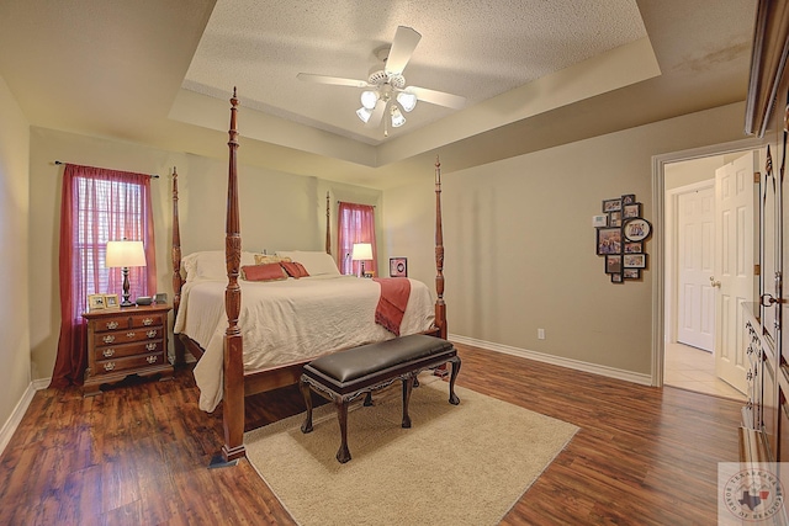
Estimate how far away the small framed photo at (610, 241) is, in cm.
335.0
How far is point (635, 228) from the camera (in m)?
3.164
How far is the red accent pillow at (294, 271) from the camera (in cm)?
396.7
